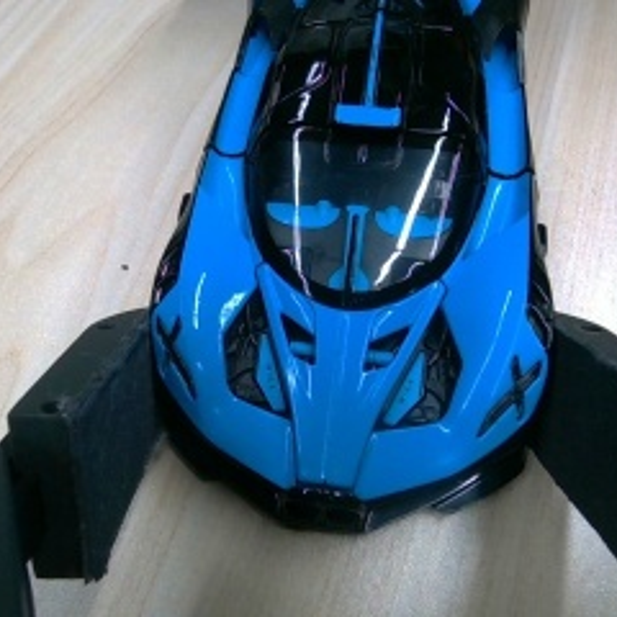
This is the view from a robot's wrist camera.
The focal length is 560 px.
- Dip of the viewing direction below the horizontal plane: 62 deg
